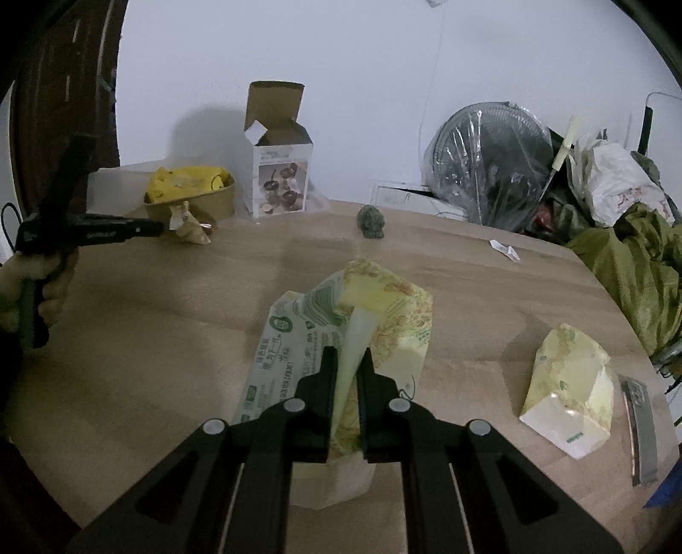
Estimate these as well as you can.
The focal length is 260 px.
**Question:** How far into the scene is the wrapped fan at pixel <490, 166>, counting from the camera?
1: 5.7cm
2: 12.1cm
3: 54.7cm
4: 25.7cm
**Answer:** 3: 54.7cm

**Question:** what is distance between the wooden table at pixel <171, 341> and the spot at <435, 270>
1: 22.0cm
2: 15.0cm
3: 32.3cm
4: 47.4cm
**Answer:** 3: 32.3cm

**Question:** I need to know: is the wrapper at pixel <188, 224> over 14cm from the camera?
1: Yes
2: No
**Answer:** 1: Yes

